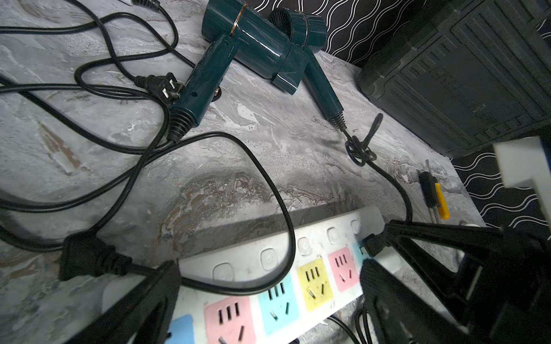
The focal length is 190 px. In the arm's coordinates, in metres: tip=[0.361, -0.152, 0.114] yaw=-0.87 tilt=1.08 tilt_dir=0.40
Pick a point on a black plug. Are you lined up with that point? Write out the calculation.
Black plug: pixel (89, 257)
Going straight down, the gripper lands at: (226, 276)
Gap right in the picture ≈ -0.091 m
Gap up in the picture ≈ 0.010 m
Picture right, in the arm's axes = (cos(yaw), sin(yaw)) = (cos(-0.87), sin(-0.87)) = (0.645, -0.764)
Picture up, in the arm's axes = (-sin(yaw), cos(yaw)) = (0.764, 0.645)
Move = gap right × picture right + gap up × picture up = -0.091 × (0.645, -0.764) + 0.010 × (0.764, 0.645) = (-0.051, 0.076) m
Goal = tip + move = (0.361, -0.152) + (-0.051, 0.076) = (0.310, -0.076) m
Distance to move = √((-0.051)² + 0.076²) = 0.092 m
Lined up (within 0.02 m)? 0.092 ≥ 0.02, so no
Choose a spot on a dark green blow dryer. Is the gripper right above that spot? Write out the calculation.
Dark green blow dryer: pixel (276, 46)
Going straight down, the gripper lands at: (226, 276)
Gap right in the picture ≈ 0.031 m
Gap up in the picture ≈ 0.268 m
Picture right, in the arm's axes = (cos(yaw), sin(yaw)) = (cos(-0.87), sin(-0.87)) = (0.645, -0.764)
Picture up, in the arm's axes = (-sin(yaw), cos(yaw)) = (0.764, 0.645)
Move = gap right × picture right + gap up × picture up = 0.031 × (0.645, -0.764) + 0.268 × (0.764, 0.645) = (0.225, 0.149) m
Goal = tip + move = (0.361, -0.152) + (0.225, 0.149) = (0.586, -0.003) m
Distance to move = √(0.225² + 0.149²) = 0.270 m
Lined up (within 0.02 m)? 0.270 ≥ 0.02, so no
